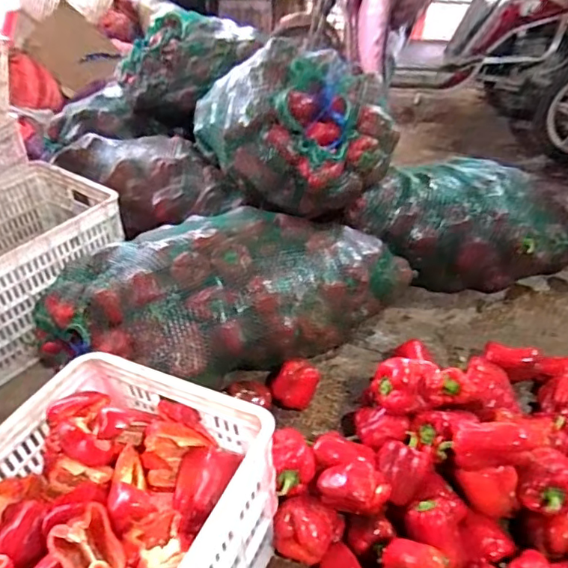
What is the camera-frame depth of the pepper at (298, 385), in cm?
103.9
